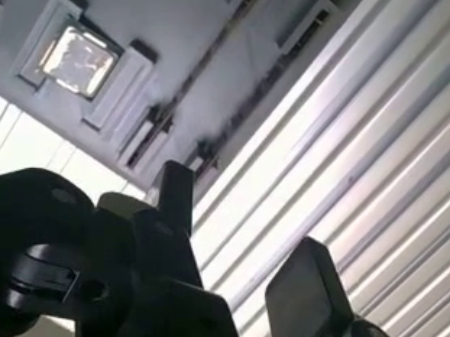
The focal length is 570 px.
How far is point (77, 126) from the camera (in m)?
0.345
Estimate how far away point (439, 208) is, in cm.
38.1
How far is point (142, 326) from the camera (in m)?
0.094
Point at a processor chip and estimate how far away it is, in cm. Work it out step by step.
Position in the image: (80, 61)
Edges: (54, 45), (105, 78)
Apparent size = √((105 - 54)² + (78 - 45)²) = 61 px
True size ≈ 3.2 cm
Distance = focal length × true size / apparent size = 570 × 3.2 / 61 = 29.9 cm
